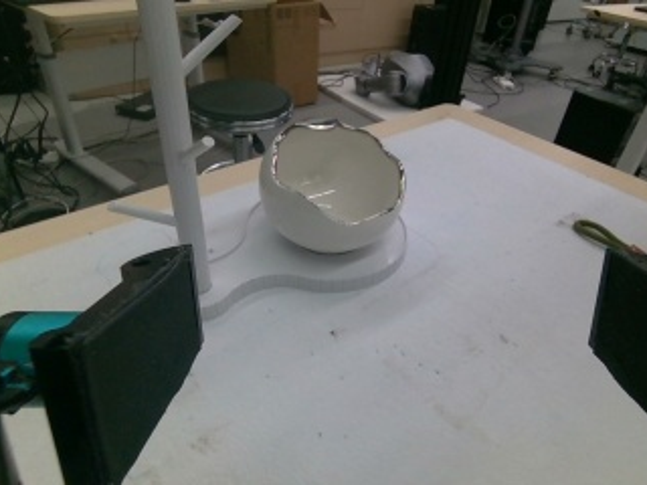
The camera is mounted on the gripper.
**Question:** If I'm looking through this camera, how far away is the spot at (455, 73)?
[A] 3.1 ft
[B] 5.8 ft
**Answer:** B

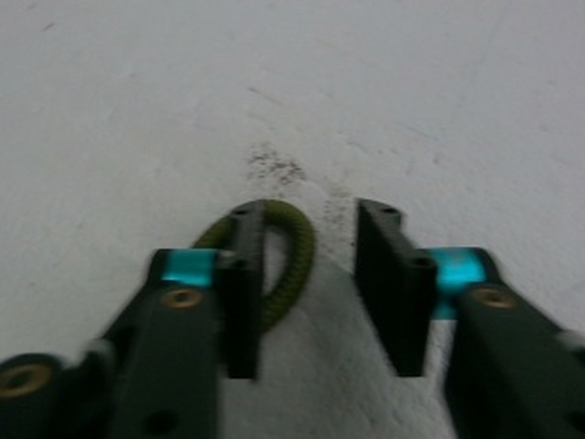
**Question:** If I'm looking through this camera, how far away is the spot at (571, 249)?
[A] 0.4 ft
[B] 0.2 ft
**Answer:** A

